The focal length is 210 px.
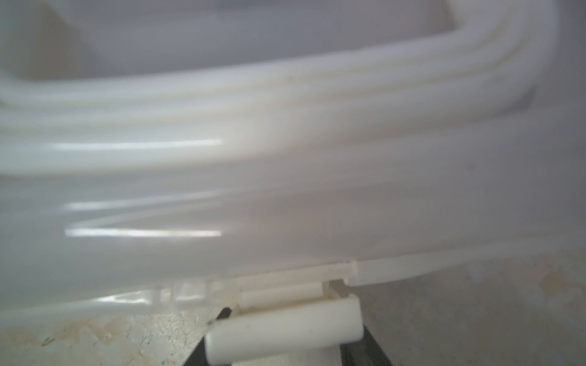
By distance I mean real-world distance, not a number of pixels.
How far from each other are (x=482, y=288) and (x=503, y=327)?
2.3 centimetres

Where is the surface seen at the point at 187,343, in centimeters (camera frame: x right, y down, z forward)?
(-6.6, 9.5, 13.4)

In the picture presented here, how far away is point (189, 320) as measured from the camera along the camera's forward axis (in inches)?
5.39

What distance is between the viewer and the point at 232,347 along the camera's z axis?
2.59 inches

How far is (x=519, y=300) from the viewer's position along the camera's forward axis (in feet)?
0.444

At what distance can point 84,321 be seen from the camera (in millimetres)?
139

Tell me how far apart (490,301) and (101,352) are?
25.9 cm

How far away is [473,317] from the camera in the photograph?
134mm

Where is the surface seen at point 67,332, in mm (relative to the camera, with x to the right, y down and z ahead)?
(-149, 90, 137)

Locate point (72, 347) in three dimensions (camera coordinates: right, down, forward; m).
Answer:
(-0.143, 0.098, 0.135)

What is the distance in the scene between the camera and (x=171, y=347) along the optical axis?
13.4 cm

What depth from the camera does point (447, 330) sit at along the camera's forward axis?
132 millimetres

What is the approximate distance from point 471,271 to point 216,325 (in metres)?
0.166

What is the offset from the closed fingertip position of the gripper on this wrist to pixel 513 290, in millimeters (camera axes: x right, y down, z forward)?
(150, 13, 42)

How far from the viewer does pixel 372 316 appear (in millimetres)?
135

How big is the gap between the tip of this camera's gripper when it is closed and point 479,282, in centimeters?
13.6

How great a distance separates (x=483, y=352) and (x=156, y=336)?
21.1 cm

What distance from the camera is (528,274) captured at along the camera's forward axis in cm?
13.9

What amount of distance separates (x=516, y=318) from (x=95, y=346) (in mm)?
277

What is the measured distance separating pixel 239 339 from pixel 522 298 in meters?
0.186
